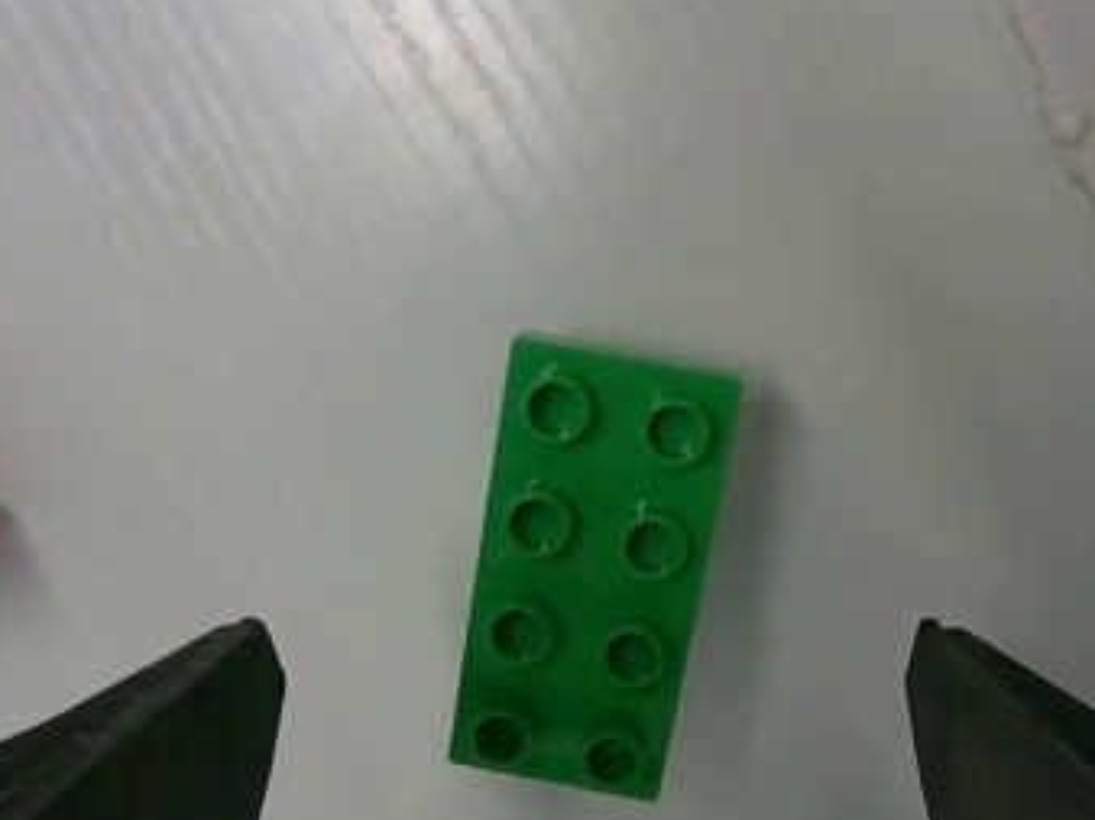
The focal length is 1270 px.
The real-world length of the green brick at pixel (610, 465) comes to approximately 6.2 centimetres.
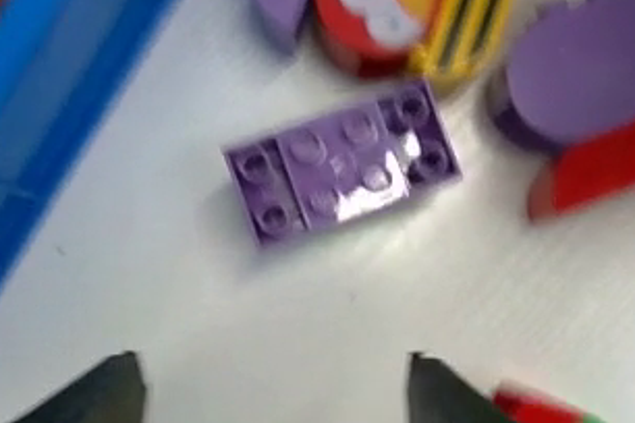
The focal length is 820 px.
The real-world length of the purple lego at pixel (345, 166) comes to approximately 6.2 centimetres.
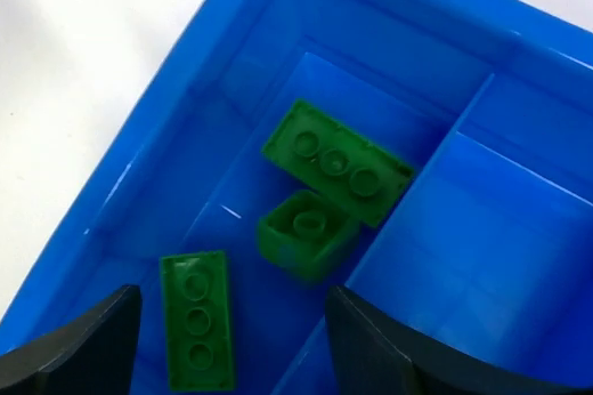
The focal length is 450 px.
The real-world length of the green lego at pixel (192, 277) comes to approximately 6.2 centimetres.
